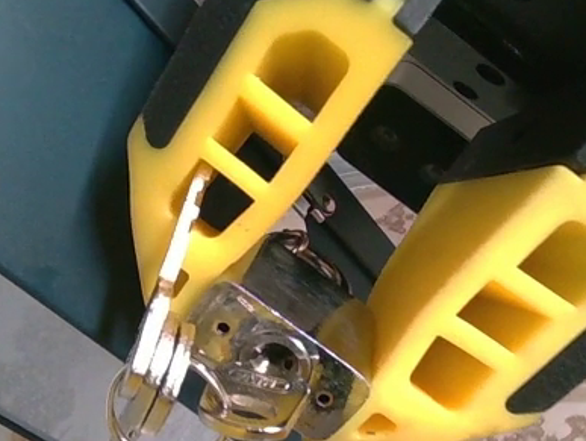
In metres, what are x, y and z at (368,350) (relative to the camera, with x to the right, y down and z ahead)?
(0.012, 0.021, 0.095)

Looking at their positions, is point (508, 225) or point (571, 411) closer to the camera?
point (508, 225)

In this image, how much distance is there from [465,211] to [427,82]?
57 mm

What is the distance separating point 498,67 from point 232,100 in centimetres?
5.8

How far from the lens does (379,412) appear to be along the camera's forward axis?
9.6cm

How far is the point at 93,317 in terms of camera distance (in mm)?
98

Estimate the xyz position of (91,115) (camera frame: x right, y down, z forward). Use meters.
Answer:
(-0.035, -0.018, 0.104)

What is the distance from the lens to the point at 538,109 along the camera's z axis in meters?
0.11

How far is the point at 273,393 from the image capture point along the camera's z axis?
0.296 ft

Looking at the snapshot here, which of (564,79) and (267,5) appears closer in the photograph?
(267,5)

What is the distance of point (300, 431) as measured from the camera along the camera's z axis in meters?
0.10

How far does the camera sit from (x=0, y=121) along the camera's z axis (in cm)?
9.1

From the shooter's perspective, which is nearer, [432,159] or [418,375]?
[418,375]

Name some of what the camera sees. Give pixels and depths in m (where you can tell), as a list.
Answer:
- key (174, 276): 0.086 m
- ring (156, 428)

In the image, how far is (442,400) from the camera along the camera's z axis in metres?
0.09

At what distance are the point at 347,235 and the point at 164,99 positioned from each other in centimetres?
8.0

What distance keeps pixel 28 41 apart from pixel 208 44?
0.04 m

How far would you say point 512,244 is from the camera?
0.08m
